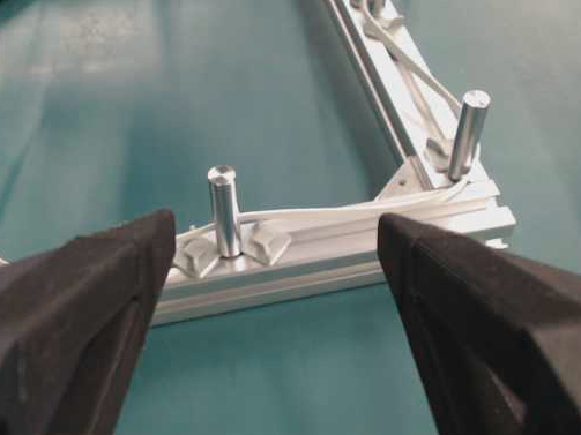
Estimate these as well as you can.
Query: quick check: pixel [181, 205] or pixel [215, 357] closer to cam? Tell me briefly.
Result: Pixel [215, 357] is closer to the camera.
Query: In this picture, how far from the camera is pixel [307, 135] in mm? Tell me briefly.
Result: Around 448 mm.
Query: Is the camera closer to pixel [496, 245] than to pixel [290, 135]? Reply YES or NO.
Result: YES
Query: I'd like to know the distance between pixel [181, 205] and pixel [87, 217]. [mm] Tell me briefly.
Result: They're about 53 mm apart.
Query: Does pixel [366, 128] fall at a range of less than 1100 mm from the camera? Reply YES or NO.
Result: YES
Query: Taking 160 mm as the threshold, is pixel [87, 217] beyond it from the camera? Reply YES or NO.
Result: YES
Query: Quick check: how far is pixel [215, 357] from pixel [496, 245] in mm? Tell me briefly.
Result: Somewhere around 147 mm.
